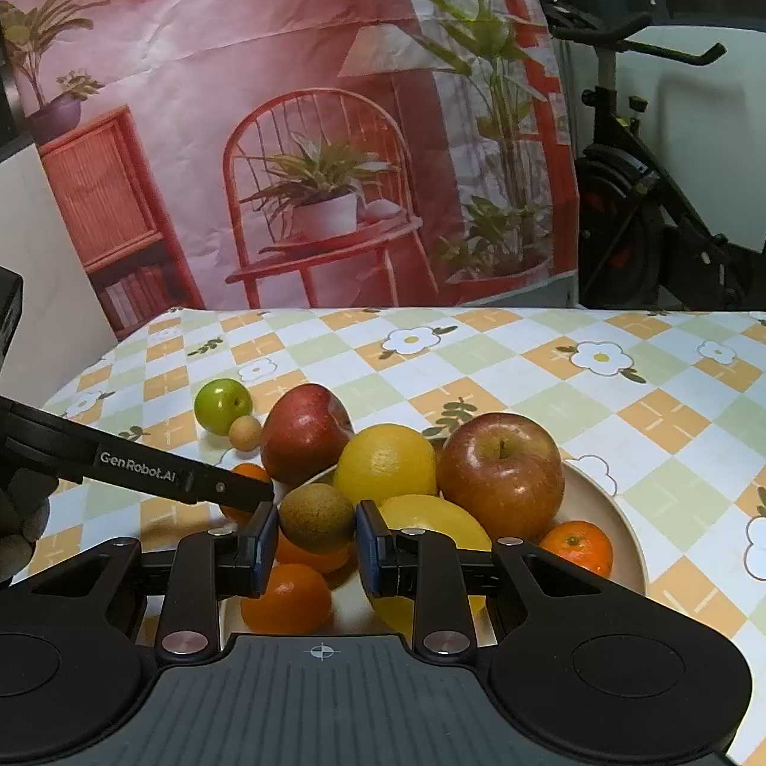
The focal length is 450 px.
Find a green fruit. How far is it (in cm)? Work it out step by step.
Position in the image: (223, 401)
Opposite edges: (199, 424), (242, 385)
Size in pixels = sqrt((242 - 199)^2 + (424 - 385)^2) = 58 px
Actual size ≈ 4.6 cm
Depth = focal length * actual size / size in pixels = 450 * 4.6 / 58 = 35.7 cm
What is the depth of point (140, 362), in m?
0.550
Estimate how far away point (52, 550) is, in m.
0.293
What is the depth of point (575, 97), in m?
0.847
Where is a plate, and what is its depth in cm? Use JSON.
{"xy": [583, 501], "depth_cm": 19.0}
